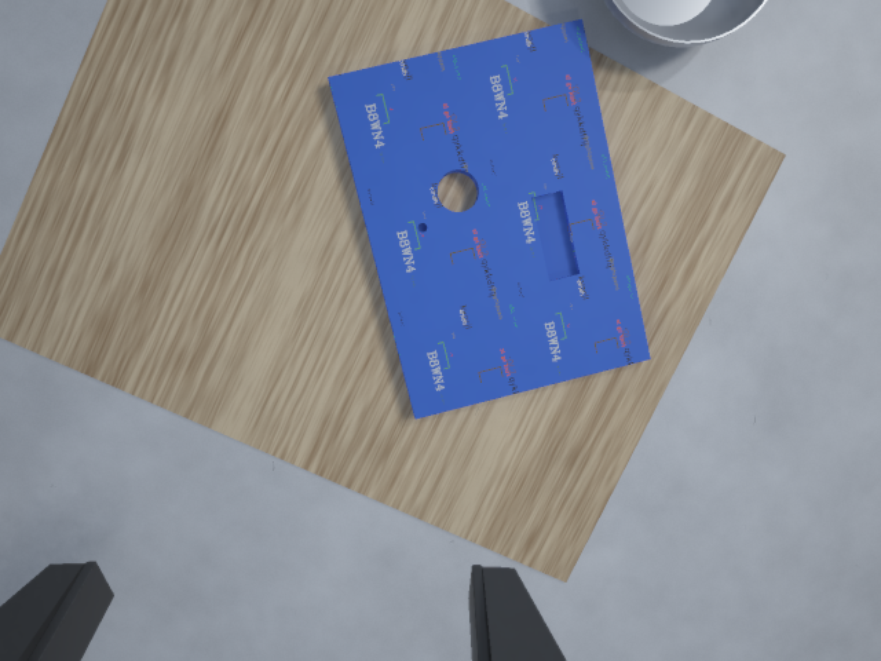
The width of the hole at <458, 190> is 0.023 m.
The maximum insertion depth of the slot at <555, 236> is 0.004 m.
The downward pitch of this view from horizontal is 83°.
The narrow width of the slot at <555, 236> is 0.018 m.
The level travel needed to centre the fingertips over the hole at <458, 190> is 0.121 m.
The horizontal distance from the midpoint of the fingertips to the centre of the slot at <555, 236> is 0.137 m.
